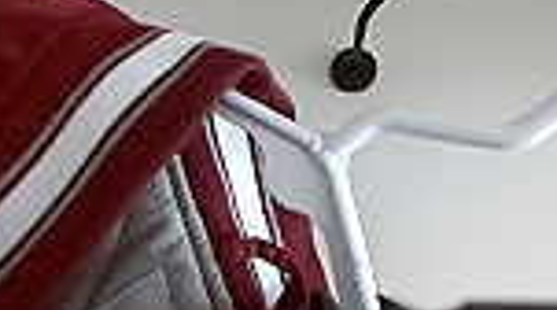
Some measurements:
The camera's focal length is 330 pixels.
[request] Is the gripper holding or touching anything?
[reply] No gripper can be clearly made out in the photo, so I can't see it holding or touching anything.
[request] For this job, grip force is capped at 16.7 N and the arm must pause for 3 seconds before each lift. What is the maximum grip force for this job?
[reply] The maximum grip force is 16.7 N.
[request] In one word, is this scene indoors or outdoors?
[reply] Indoors
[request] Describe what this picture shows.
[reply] A dark red garment or cloth with white stripes hangs over a white metal frame, with a pale surface and a round black fixture behind it.
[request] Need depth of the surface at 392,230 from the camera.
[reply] 0.305 m
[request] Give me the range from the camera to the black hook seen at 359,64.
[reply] 0.297 m
